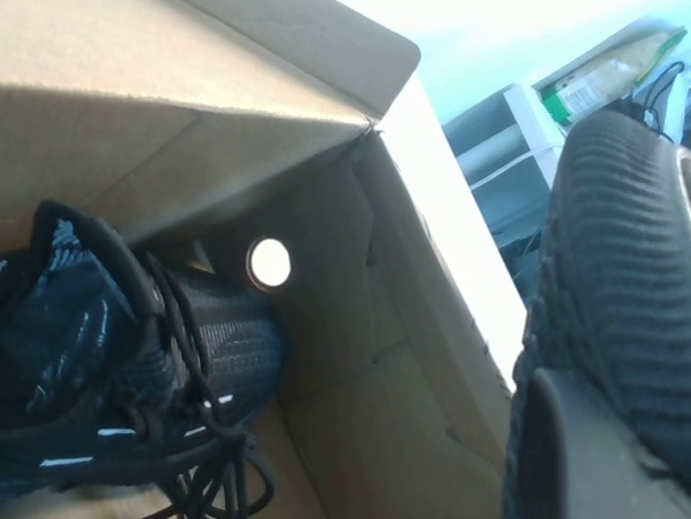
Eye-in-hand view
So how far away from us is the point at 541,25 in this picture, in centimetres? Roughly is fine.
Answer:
115 cm.
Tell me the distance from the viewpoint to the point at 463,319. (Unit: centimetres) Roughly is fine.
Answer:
37 cm.
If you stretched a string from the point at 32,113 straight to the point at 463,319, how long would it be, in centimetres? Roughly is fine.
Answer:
22 cm.
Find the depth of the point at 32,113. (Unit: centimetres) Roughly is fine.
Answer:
22 cm.
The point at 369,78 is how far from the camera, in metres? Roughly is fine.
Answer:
0.40 m.
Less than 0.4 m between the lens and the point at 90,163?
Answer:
Yes.
